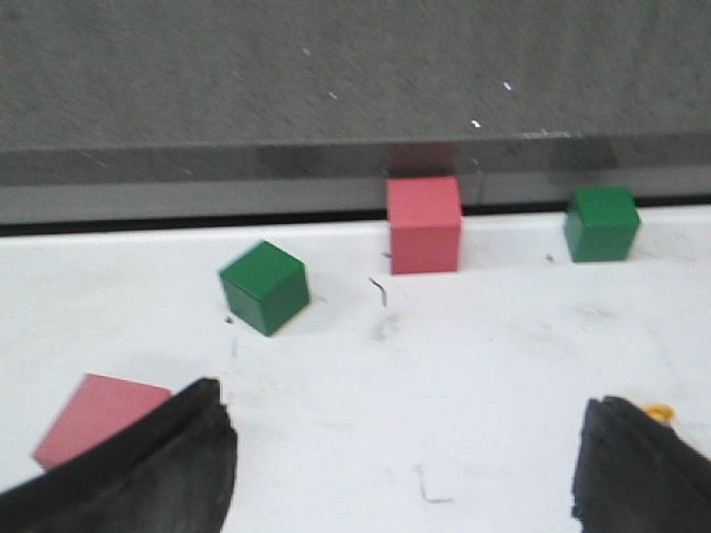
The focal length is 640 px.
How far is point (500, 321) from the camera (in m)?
0.523
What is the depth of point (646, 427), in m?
0.096
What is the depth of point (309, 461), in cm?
44.1
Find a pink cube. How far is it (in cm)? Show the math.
Location: (423, 206)
Endpoints: (423, 178), (427, 271)
Size in pixels = √((427 - 423)² + (271 - 178)²) = 93 px
Real size ≈ 7.9 cm
Distance = focal length × real size / size in pixels = 640 × 7.9 / 93 = 54.4 cm
